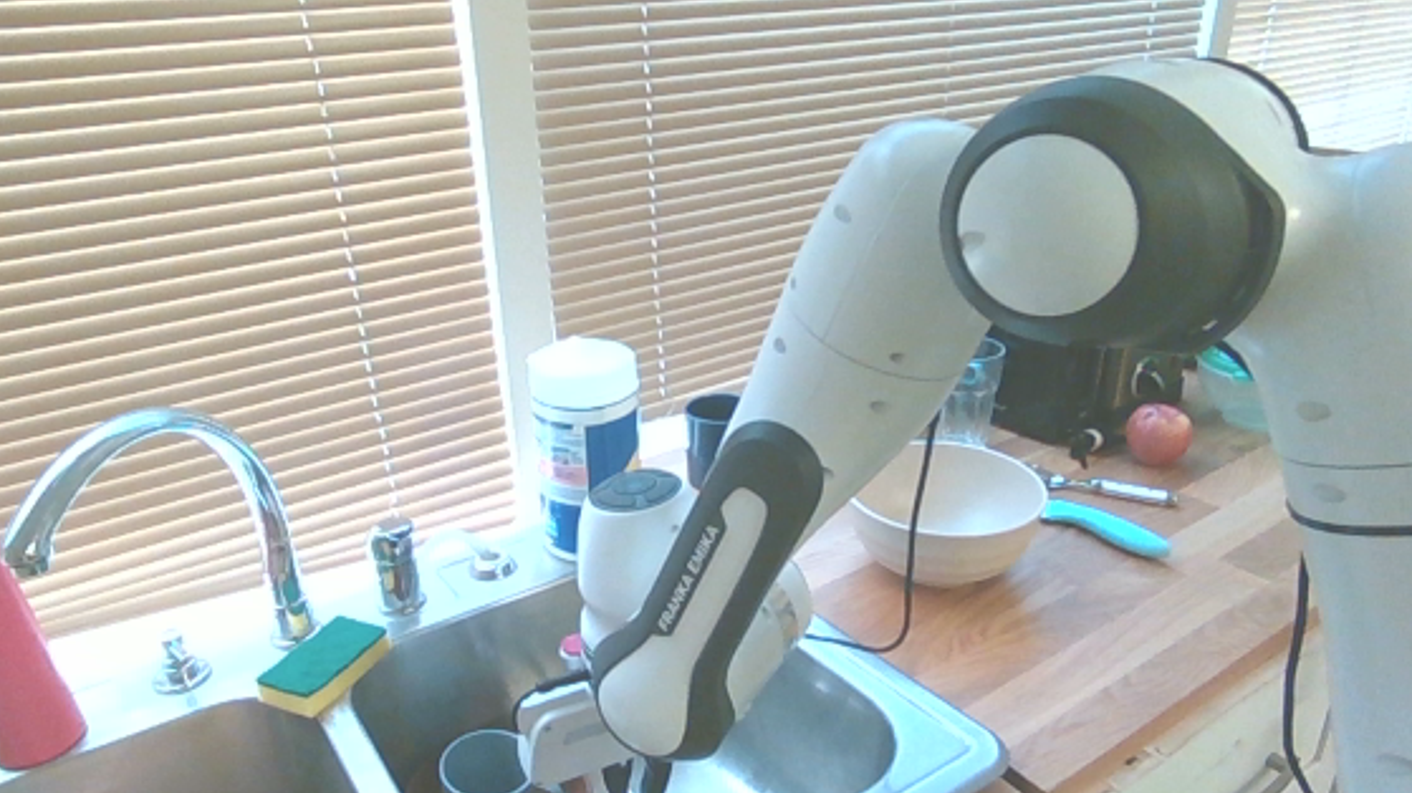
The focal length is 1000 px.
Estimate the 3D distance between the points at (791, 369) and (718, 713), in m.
0.22
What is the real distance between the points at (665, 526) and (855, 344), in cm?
23.2
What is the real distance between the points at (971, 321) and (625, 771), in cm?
50.6
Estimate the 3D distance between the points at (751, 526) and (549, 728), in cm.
30.9
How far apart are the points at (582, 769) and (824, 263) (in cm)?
47.9
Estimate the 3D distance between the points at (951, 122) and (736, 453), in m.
0.20
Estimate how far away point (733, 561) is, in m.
0.56
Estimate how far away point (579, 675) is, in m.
0.78
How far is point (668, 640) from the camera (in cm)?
60.1
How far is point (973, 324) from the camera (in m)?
0.51
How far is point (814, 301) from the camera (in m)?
0.53
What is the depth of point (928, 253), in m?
0.49
